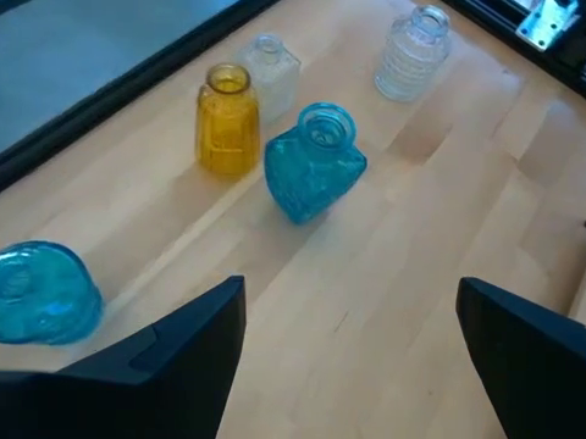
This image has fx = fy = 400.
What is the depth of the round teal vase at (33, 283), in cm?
26.7
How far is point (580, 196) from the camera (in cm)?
50.5
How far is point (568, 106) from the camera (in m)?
0.57
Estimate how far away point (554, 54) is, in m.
0.58
